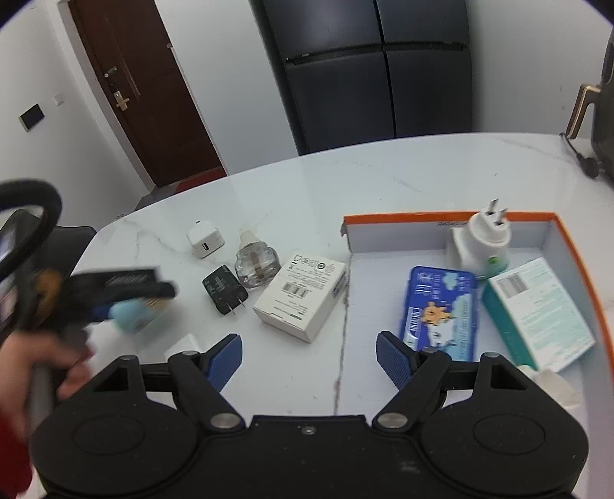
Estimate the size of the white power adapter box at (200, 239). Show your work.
Real size ≈ 3.9 cm
Opposite edges: (191, 246), (217, 228)
Apparent size = √((217 − 191)² + (246 − 228)²) = 32 px
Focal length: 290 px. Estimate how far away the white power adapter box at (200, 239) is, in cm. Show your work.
Depth = focal length × real size / apparent size = 290 × 3.9 / 32 = 35.3 cm
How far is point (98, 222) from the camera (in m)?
1.612
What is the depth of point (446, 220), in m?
0.245
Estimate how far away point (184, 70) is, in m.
0.857
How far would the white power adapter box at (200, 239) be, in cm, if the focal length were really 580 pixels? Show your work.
Depth = focal length × real size / apparent size = 580 × 3.9 / 32 = 70.7 cm
